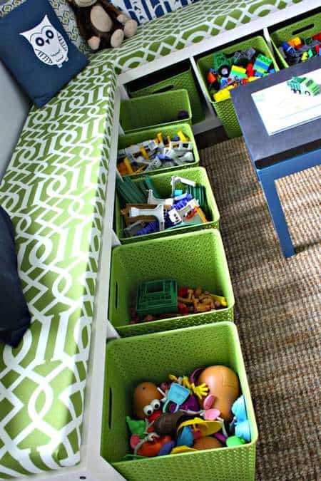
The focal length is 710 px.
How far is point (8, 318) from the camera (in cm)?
135.5
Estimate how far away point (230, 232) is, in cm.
192.8
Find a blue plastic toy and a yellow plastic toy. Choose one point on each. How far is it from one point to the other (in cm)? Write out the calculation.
Blue plastic toy: pixel (240, 420), depth ≈ 140.4 cm
Yellow plastic toy: pixel (202, 426), depth ≈ 141.5 cm
Gap across the image ≈ 7.7 cm
Depth gap = 141.5 - 140.4 = 1.1 cm
Straight-line distance = √(gap across the image² + depth gap²) = √(7.7² + 1.1²) = 7.8 cm
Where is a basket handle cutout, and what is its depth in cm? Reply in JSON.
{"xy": [110, 407], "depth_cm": 143.6}
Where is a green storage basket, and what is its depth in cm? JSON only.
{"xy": [174, 266], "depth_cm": 170.3}
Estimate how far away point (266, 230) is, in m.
1.893
